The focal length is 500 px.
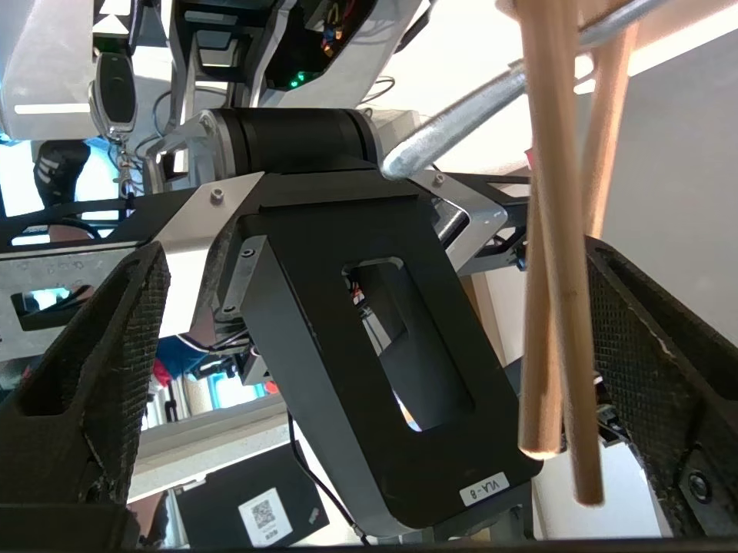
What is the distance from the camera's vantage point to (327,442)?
35.4cm

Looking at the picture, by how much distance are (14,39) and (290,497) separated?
90.9 cm

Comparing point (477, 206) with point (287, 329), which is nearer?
point (287, 329)

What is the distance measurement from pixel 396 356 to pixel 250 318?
13.2 cm

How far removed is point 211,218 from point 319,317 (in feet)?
0.352

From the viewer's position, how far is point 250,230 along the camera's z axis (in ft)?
1.208

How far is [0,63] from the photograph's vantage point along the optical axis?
0.517 m

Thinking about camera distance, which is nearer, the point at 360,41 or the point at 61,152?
the point at 360,41

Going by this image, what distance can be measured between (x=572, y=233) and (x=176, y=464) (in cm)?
88.2

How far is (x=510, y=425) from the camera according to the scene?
0.368 metres

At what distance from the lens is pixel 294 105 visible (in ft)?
2.528

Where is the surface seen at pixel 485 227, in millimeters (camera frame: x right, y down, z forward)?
(111, -48, 503)

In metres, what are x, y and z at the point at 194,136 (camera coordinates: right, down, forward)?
(-0.173, -0.139, 0.479)

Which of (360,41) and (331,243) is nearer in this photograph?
(331,243)

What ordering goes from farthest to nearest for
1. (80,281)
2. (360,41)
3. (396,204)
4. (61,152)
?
1. (61,152)
2. (360,41)
3. (396,204)
4. (80,281)

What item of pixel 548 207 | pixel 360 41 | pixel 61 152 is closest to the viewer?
pixel 548 207

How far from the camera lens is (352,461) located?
0.328 metres

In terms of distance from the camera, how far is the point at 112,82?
32.9cm

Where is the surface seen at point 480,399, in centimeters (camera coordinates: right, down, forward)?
(7.9, 8.9, 37.0)

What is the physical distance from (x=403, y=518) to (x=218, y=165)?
1.024ft

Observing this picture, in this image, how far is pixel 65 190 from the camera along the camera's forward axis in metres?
1.236

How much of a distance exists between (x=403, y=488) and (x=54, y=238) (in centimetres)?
28.0

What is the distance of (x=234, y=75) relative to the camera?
2.149ft
